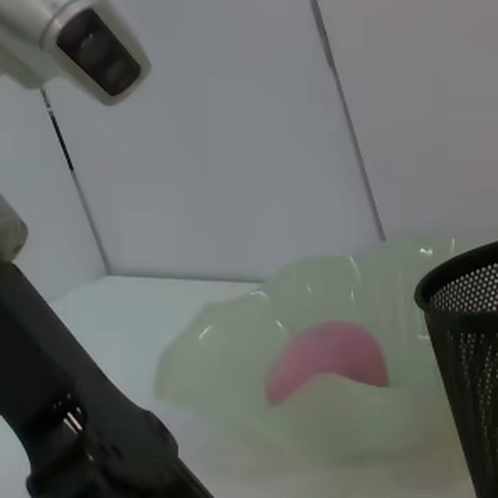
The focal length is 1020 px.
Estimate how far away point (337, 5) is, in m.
0.664
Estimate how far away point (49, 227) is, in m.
1.038
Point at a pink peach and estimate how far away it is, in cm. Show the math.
Location: (332, 360)
Opposite edges: (271, 368), (381, 349)
Apparent size = √((381 − 271)² + (368 − 349)²) = 112 px
Real size ≈ 6.0 cm
Distance = focal length × real size / apparent size = 1020 × 6.0 / 112 = 54.6 cm
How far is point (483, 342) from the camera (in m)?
0.369
